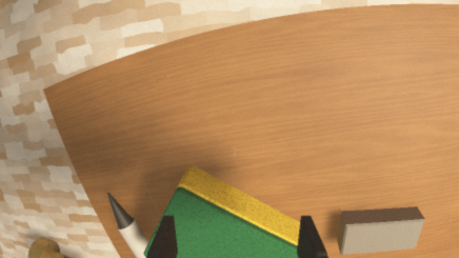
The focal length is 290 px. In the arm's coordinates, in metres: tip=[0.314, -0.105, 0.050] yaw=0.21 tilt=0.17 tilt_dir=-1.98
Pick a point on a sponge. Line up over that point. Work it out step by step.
Sponge: at (232, 240)
Where the gripper would land: (247, 168)
Error right in the picture: about -0.007 m
Error up in the picture: about -0.033 m
Picture right, in the arm's axes = (cos(yaw), sin(yaw)) = (cos(0.21), sin(0.21)) = (0.978, 0.208)
Picture up, in the arm's axes = (-sin(yaw), cos(yaw)) = (-0.208, 0.978)
Move = error right * picture right + error up * picture up = -0.007 * (0.978, 0.208) + (-0.033) * (-0.208, 0.978) = (0.000, -0.034) m
Goal = tip + move = (0.314, -0.105) + (0.000, -0.034) = (0.314, -0.139) m
Distance to move = sqrt(0.000^2 + (-0.034)^2) = 0.034 m
Lined up before moving (within 0.02 m)? 0.034 >= 0.02, so no
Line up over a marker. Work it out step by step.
Marker: at (130, 230)
Where the gripper would land: (247, 168)
Error right in the picture: about -0.089 m
Error up in the picture: about -0.052 m
Picture right, in the arm's axes = (cos(yaw), sin(yaw)) = (cos(0.21), sin(0.21)) = (0.978, 0.208)
Picture up, in the arm's axes = (-sin(yaw), cos(yaw)) = (-0.208, 0.978)
Move = error right * picture right + error up * picture up = -0.089 * (0.978, 0.208) + (-0.052) * (-0.208, 0.978) = (-0.076, -0.069) m
Goal = tip + move = (0.314, -0.105) + (-0.076, -0.069) = (0.238, -0.174) m
Distance to move = sqrt((-0.076)^2 + (-0.069)^2) = 0.103 m
Lined up before moving (within 0.02 m)? 0.103 >= 0.02, so no
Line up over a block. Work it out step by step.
Block: at (379, 230)
Where the gripper would land: (247, 168)
Error right in the picture: about 0.095 m
Error up in the picture: about -0.034 m
Picture right, in the arm's axes = (cos(yaw), sin(yaw)) = (cos(0.21), sin(0.21)) = (0.978, 0.208)
Picture up, in the arm's axes = (-sin(yaw), cos(yaw)) = (-0.208, 0.978)
Move = error right * picture right + error up * picture up = 0.095 * (0.978, 0.208) + (-0.034) * (-0.208, 0.978) = (0.100, -0.013) m
Goal = tip + move = (0.314, -0.105) + (0.100, -0.013) = (0.414, -0.118) m
Distance to move = sqrt(0.100^2 + (-0.013)^2) = 0.101 m
Lined up before moving (within 0.02 m)? 0.101 >= 0.02, so no
